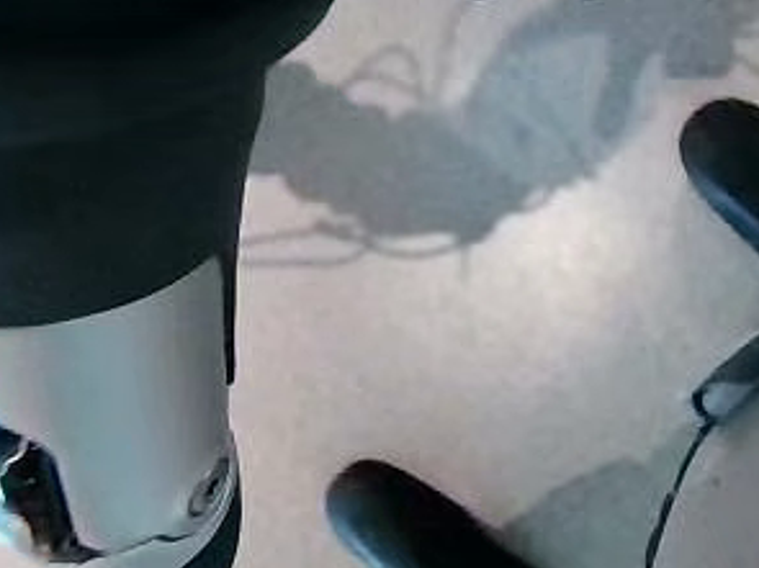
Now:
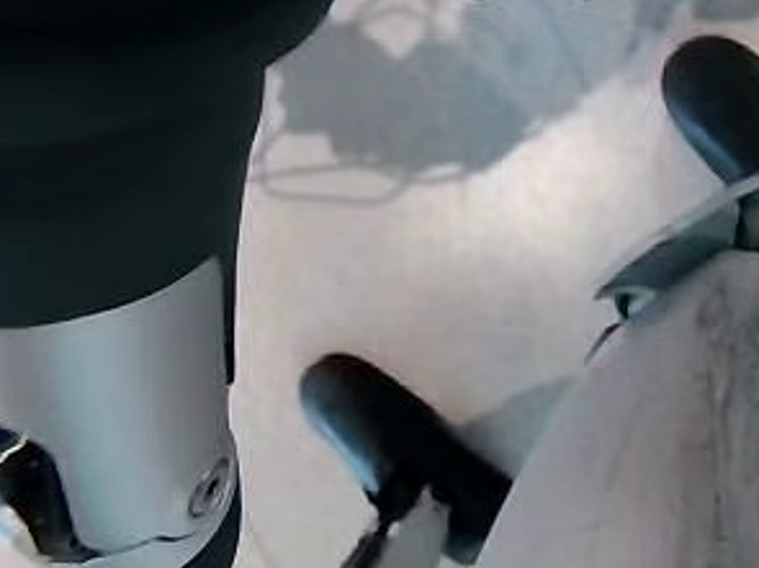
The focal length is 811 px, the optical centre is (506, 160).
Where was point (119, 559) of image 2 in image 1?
on the gripper
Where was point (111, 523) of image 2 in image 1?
on the gripper
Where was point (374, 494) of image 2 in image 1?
out of view
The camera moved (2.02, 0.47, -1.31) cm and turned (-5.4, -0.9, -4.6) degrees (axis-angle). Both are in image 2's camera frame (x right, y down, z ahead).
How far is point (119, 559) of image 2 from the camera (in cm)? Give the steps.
Match in image 1: it moves with the camera, so can't triangulate
Depth ≈ 11.1 cm
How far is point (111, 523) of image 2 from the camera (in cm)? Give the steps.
Match in image 1: it moves with the camera, so can't triangulate
Depth ≈ 10.5 cm
